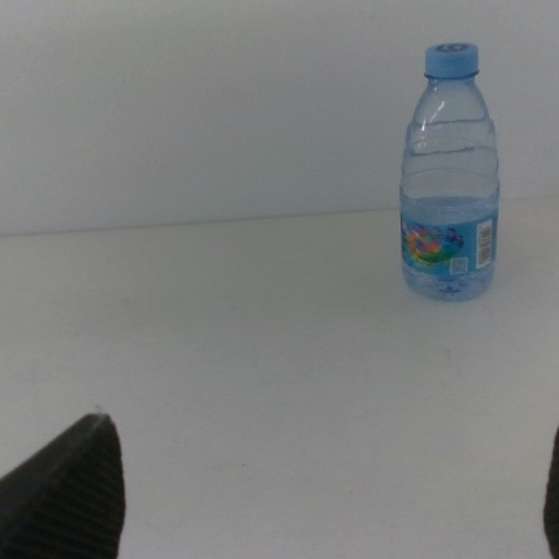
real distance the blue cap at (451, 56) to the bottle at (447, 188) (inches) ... 3.2
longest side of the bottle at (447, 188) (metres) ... 0.165
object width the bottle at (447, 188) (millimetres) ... 61
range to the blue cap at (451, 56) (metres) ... 0.426
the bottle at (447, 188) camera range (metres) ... 0.452
